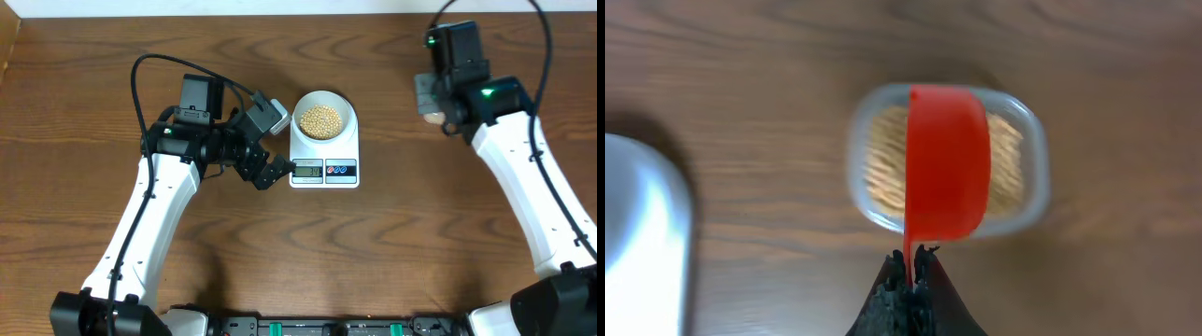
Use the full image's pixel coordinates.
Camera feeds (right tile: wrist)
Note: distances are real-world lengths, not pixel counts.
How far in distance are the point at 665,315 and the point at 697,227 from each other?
7.0cm

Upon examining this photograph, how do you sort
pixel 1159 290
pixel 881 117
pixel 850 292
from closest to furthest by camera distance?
1. pixel 881 117
2. pixel 850 292
3. pixel 1159 290

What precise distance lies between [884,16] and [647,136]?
260 mm

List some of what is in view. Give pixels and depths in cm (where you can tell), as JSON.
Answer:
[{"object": "red scoop", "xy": [947, 159], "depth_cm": 9.9}, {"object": "clear container", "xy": [1026, 169]}]

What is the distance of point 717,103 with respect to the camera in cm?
30.6

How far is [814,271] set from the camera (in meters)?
0.297

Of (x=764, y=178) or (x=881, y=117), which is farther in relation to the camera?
(x=764, y=178)

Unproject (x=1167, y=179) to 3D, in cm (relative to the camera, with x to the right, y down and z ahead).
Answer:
(32.1, 1.4, 39.4)

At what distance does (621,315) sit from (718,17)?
27.4cm

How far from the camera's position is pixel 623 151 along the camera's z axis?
249mm

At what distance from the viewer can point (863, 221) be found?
31.3cm

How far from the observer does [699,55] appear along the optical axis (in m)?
0.311

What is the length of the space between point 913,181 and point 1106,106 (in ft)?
1.294

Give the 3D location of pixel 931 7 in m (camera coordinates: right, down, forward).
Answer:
(0.032, -0.183, 0.372)

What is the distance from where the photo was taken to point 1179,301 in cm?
36.5

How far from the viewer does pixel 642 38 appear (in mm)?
303

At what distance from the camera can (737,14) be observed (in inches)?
12.81

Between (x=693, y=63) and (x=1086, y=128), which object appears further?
(x=1086, y=128)
